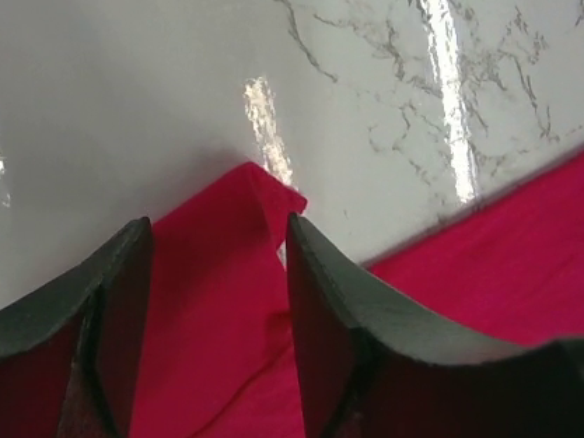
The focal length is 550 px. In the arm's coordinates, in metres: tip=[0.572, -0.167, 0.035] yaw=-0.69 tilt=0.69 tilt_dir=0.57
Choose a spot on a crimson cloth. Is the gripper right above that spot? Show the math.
Crimson cloth: pixel (560, 259)
Spot straight below the gripper: (206, 209)
Gap right in the picture ≈ 0.140 m
Gap up in the picture ≈ -0.035 m
Picture right, in the arm's axes = (cos(yaw), sin(yaw)) = (cos(-0.69), sin(-0.69)) = (0.771, -0.637)
Picture up, in the arm's axes = (-sin(yaw), cos(yaw)) = (0.637, 0.771)
Move = gap right × picture right + gap up × picture up = 0.140 × (0.771, -0.637) + (-0.035) × (0.637, 0.771) = (0.086, -0.116) m
Target = tip + move = (0.572, -0.167) + (0.086, -0.116) = (0.658, -0.283) m
Length of the move = √(0.086² + (-0.116)²) = 0.144 m
Lined up (within 0.02 m)? 0.144 ≥ 0.02, so no
